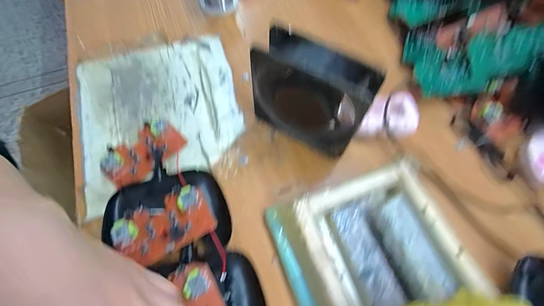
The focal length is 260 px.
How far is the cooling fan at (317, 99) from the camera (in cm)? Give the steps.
Opposite edges: (250, 49), (367, 111)
Actual size ≈ 14.1 cm
Size in pixels = sqrt((367 - 250)^2 + (111 - 49)^2) = 132 px
Depth = focal length * actual size / size in pixels = 260 * 14.1 / 132 = 27.8 cm
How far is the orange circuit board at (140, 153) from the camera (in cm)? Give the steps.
Opposite edges: (107, 178), (173, 125)
Actual size ≈ 9.8 cm
Size in pixels = sqrt((173 - 107)^2 + (178 - 125)^2) = 85 px
Depth = focal length * actual size / size in pixels = 260 * 9.8 / 85 = 30.0 cm
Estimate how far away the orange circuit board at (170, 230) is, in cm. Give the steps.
Opposite edges: (113, 247), (205, 198)
Actual size ≈ 10.2 cm
Size in pixels = sqrt((205 - 113)^2 + (247 - 198)^2) = 104 px
Depth = focal length * actual size / size in pixels = 260 * 10.2 / 104 = 25.5 cm
